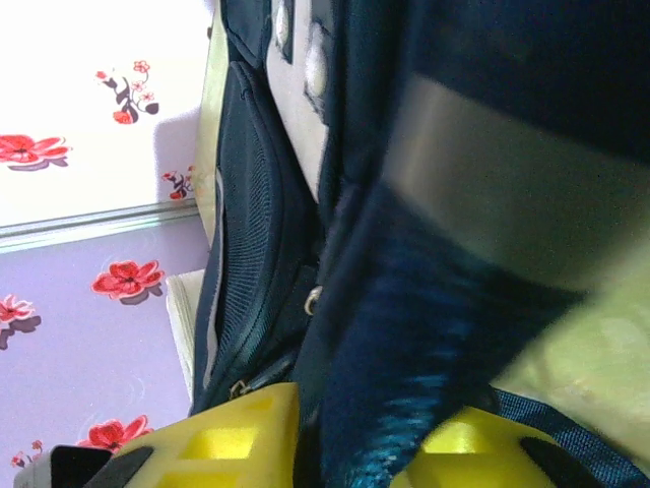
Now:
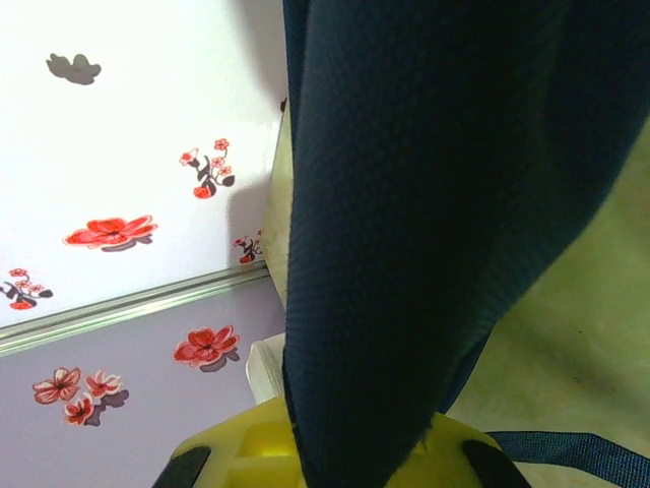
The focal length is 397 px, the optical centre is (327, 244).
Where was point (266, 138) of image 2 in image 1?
[193, 66]
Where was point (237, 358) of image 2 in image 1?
[159, 293]
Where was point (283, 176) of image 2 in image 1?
[210, 112]
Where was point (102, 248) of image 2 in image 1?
[8, 166]
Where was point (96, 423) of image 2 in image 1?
[3, 347]
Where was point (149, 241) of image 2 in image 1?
[65, 164]
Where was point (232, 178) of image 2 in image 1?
[155, 106]
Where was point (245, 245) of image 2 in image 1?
[175, 180]
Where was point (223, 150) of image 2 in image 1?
[144, 74]
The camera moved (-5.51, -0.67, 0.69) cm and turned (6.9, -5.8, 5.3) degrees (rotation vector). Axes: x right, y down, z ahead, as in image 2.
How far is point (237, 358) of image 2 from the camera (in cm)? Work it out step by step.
In image 1: (159, 293)
Lens distortion: small
Corrected for the turn = (159, 293) rotated by (-6.9, 5.8, -5.3) degrees = (208, 353)
Parallax in x = 208 − 237 = -29 px
Pixels from centre = 208 − 327 = -119 px
Depth = (focal length × move right − pixels from centre × move ahead) ÷ parallax = (397 × (-5.51) − (-119) × 0.69) ÷ (-29) = (-2187.47 − (-82.11)) ÷ (-29) = -2105.36 ÷ (-29) = 72.6 cm
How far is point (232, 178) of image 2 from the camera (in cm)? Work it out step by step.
In image 1: (155, 106)
Lens distortion: small
Corrected for the turn = (155, 106) rotated by (-6.9, 5.8, -5.3) degrees = (196, 175)
Parallax in x = 196 − 232 = -36 px
Pixels from centre = 196 − 327 = -131 px
Depth = (focal length × move right − pixels from centre × move ahead) ÷ parallax = (397 × (-5.51) − (-131) × 0.69) ÷ (-36) = (-2187.47 − (-90.39)) ÷ (-36) = -2097.08 ÷ (-36) = 58.3 cm
